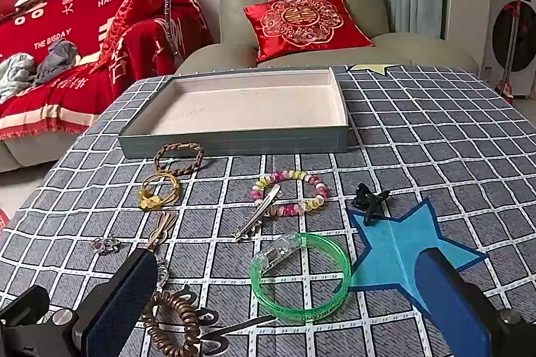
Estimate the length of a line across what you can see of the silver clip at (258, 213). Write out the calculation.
Real size ≈ 6.2 cm
Edge pixels: (236, 240), (280, 187)
Apparent size = √((280 - 236)² + (240 - 187)²) = 69 px
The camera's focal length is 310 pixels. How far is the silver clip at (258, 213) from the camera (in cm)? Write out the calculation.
Distance from the camera = focal length · real size / apparent size = 310 · 6.2 / 69 = 27.9 cm
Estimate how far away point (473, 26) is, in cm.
112.6
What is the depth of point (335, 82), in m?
0.454
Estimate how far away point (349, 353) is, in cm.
17.1
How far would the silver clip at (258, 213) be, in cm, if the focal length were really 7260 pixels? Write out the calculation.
Distance from the camera = focal length · real size / apparent size = 7260 · 6.2 / 69 = 652.3 cm
